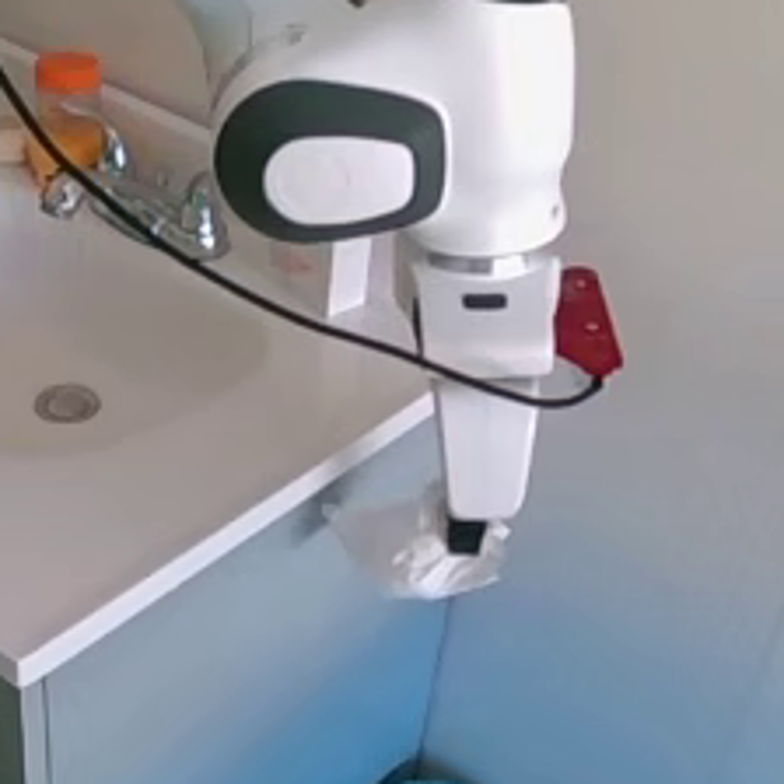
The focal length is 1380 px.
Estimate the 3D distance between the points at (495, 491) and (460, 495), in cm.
1.7
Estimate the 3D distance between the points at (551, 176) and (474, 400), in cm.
11.4
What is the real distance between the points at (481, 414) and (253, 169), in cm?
16.1
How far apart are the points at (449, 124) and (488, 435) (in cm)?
15.0
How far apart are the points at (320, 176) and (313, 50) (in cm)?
5.8
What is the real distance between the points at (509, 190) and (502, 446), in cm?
12.3
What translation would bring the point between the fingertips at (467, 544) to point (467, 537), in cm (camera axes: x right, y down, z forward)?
-0.3, -0.6, -1.5
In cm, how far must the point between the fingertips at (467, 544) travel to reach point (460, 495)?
15.2
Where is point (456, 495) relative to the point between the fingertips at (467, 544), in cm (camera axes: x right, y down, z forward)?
-3.2, -3.8, -14.3
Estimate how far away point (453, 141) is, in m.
0.638
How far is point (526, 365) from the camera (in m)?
0.655
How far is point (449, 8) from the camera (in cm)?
61.6
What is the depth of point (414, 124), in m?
0.622
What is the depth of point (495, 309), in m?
0.665
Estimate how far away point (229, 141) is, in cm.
63.9
